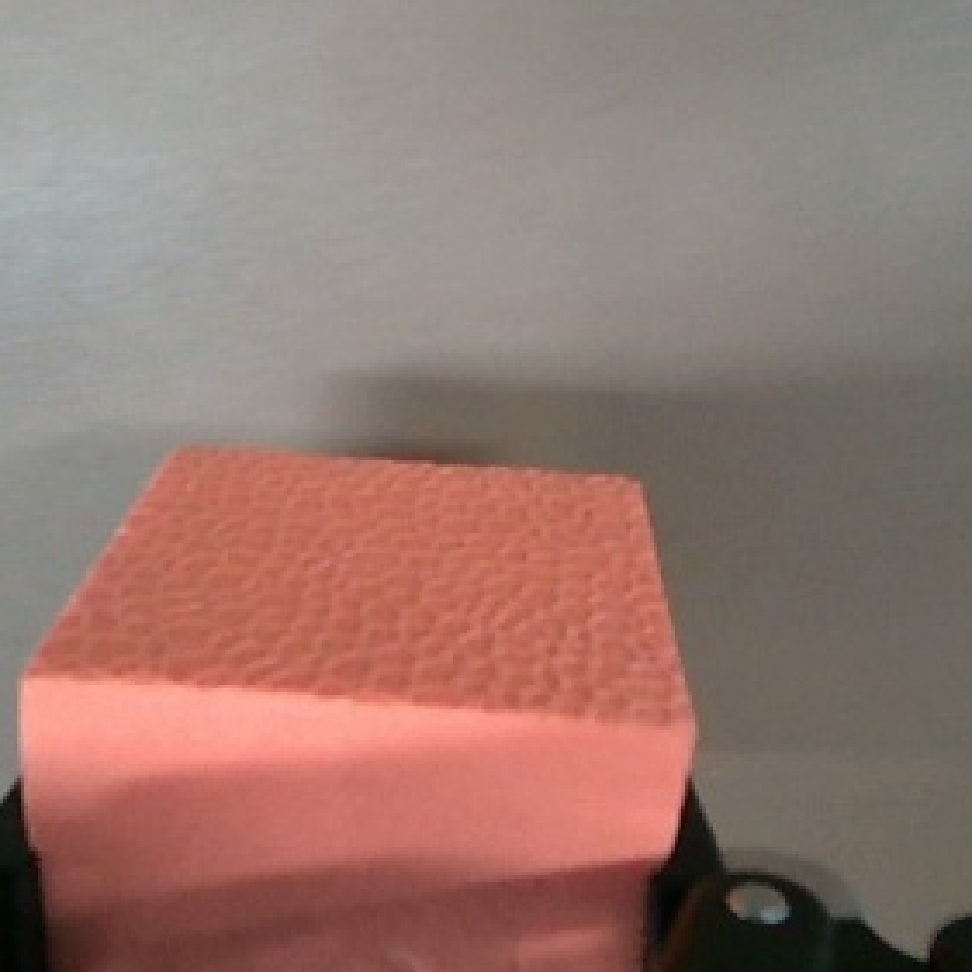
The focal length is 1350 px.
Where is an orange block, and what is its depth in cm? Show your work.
Location: (358, 717)
Edges: (25, 786), (683, 786)
Size in pixels = 683 - 25 = 658 px
True size ≈ 5.9 cm
Depth = focal length · true size / size in pixels = 1350 · 5.9 / 658 = 12.1 cm
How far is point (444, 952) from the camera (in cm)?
12.2
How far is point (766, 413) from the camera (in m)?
0.211
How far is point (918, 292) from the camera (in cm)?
20.6
